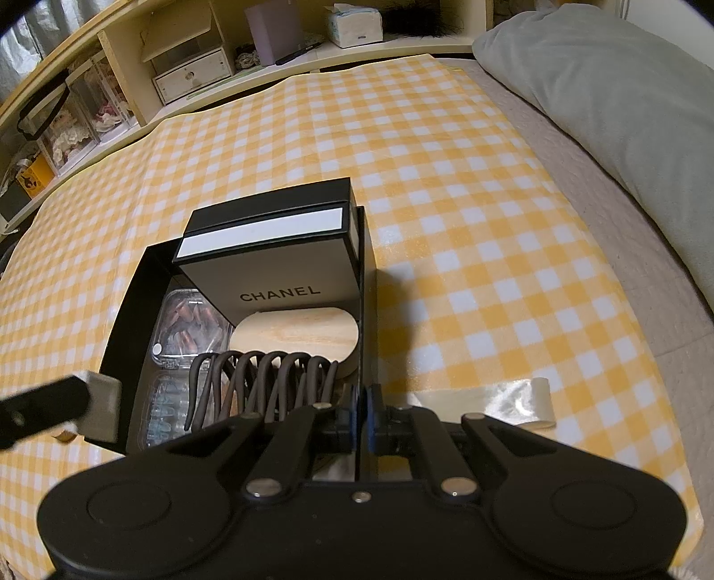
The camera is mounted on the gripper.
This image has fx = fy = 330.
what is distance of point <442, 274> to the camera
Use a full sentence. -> The depth at point <442, 274> is 0.248 m.
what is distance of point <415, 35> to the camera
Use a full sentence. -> The depth at point <415, 35> is 0.501 m.
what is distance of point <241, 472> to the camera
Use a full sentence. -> The depth at point <241, 472> is 0.065 m.
